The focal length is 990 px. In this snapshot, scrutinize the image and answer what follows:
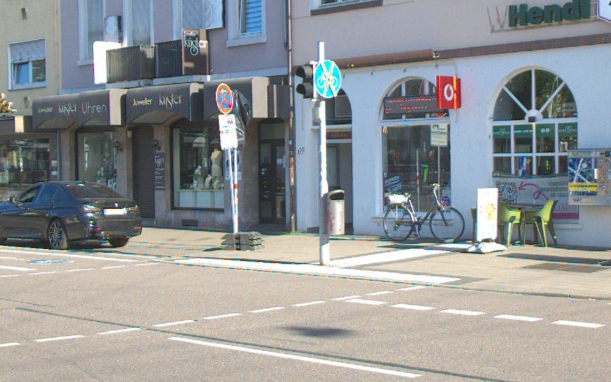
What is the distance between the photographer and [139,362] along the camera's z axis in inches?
309

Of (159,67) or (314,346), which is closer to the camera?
(314,346)

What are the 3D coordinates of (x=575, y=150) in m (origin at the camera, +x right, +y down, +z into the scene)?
(5.13, -0.74, 18.73)

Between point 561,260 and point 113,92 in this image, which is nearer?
point 561,260

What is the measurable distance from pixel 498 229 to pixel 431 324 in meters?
11.1

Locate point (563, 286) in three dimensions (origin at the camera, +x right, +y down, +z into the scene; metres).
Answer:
(3.34, 1.17, 12.76)

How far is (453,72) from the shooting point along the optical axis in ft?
67.9

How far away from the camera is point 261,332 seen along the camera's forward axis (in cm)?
933

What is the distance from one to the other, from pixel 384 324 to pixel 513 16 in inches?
457

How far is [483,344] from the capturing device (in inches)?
340

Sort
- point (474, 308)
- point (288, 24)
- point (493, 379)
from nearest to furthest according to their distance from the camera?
1. point (493, 379)
2. point (474, 308)
3. point (288, 24)

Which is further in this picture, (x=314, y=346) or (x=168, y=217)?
(x=168, y=217)

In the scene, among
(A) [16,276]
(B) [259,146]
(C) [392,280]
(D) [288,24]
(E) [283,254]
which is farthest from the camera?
(B) [259,146]

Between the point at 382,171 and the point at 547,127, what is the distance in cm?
435

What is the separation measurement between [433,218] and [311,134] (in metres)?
5.14

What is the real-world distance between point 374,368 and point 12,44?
2814 centimetres

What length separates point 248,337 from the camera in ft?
29.8

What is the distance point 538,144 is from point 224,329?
1193 centimetres

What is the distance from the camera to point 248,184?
25768mm

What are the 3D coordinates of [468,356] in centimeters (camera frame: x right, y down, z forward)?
(132, 128, 801)

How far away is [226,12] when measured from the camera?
25.8 m

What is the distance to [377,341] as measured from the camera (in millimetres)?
8768

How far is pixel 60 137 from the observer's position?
31162 millimetres
